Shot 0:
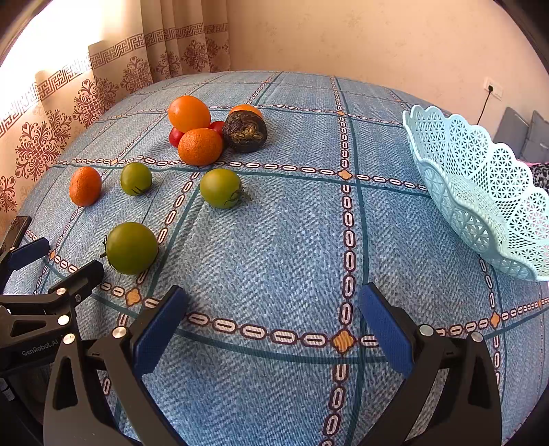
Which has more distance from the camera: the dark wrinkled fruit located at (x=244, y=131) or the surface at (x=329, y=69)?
Between the dark wrinkled fruit located at (x=244, y=131) and the surface at (x=329, y=69), the one that lies farther from the camera is the surface at (x=329, y=69).
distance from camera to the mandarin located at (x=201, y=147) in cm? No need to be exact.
Seen from the camera, the mandarin located at (x=201, y=147) lies at a depth of 16 centimetres.
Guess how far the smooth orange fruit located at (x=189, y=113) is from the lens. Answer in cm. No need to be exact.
Relative to the camera, the smooth orange fruit located at (x=189, y=113) sits at a depth of 16 centimetres.
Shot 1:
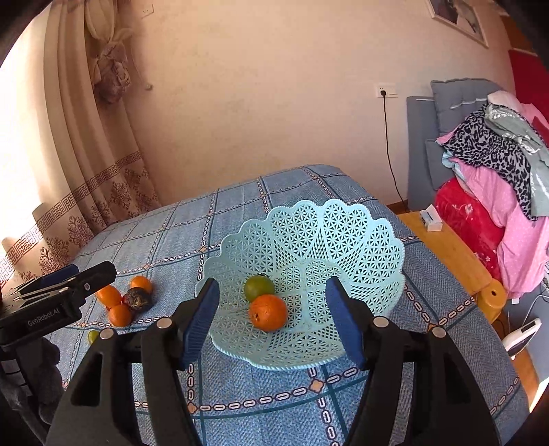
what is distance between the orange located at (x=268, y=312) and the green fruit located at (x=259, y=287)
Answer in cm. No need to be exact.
Measured in 3D, the distance from the orange located at (x=268, y=312) to the green fruit located at (x=259, y=287) is 4 centimetres.
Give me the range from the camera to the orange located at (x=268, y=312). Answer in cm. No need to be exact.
Seen from the camera, the orange located at (x=268, y=312) lies at a depth of 19 centimetres.
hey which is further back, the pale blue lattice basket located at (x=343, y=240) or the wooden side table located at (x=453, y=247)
Depth comparison of the pale blue lattice basket located at (x=343, y=240) and the wooden side table located at (x=453, y=247): the farther is the wooden side table.
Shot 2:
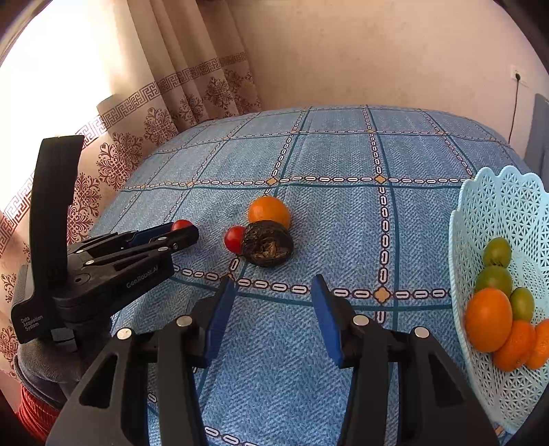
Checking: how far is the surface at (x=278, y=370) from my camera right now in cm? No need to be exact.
The range from the camera to the surface at (x=278, y=370) is 12 centimetres.
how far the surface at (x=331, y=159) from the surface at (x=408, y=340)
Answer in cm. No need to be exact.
The distance from the surface at (x=331, y=159) to the surface at (x=408, y=340) is 23 centimetres.
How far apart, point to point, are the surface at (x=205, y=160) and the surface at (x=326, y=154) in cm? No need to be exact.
The surface at (x=205, y=160) and the surface at (x=326, y=154) sit about 20 centimetres from each other.
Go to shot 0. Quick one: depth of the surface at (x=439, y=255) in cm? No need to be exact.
From the lens, the surface at (x=439, y=255) is about 12 centimetres away.
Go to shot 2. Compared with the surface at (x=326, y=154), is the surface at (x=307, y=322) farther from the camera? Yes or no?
no
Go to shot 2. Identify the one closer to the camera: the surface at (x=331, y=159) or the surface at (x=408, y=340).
Of the surface at (x=331, y=159) and the surface at (x=408, y=340), nearest the camera position is the surface at (x=408, y=340).
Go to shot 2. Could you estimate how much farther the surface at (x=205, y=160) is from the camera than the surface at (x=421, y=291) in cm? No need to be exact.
Subtracting the depth of the surface at (x=421, y=291) from that of the surface at (x=205, y=160) gives 20 centimetres.
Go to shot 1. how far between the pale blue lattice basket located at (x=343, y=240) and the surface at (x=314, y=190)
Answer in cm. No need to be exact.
The straight-line distance between the pale blue lattice basket located at (x=343, y=240) and the surface at (x=314, y=190) is 18 centimetres.
